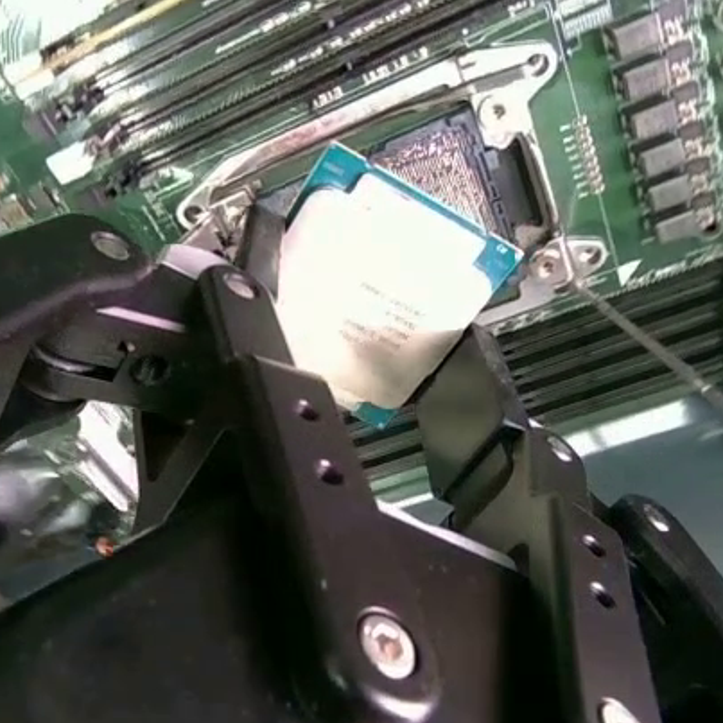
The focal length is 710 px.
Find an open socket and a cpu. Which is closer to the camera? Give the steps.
Open socket: at (445, 148), depth ≈ 17.9 cm
Cpu: at (393, 287), depth ≈ 14.9 cm
Comparison: 14.9 < 17.9
Closer to the camera: cpu
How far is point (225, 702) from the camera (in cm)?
6.0
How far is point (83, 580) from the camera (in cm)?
6.6
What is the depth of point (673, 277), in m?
0.20
